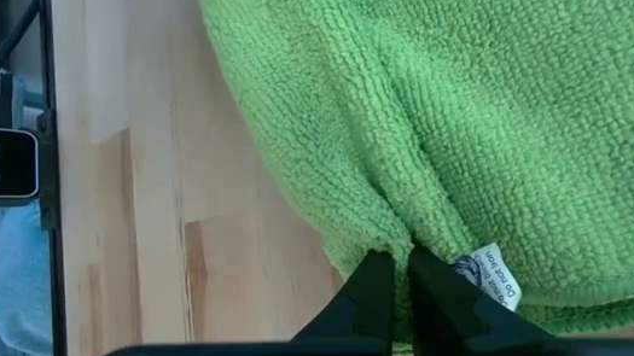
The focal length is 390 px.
Q: how much to move the arm left or right and up or down so it lines up with the green towel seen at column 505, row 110
(Unit: cm)
A: right 2.4; up 4.1
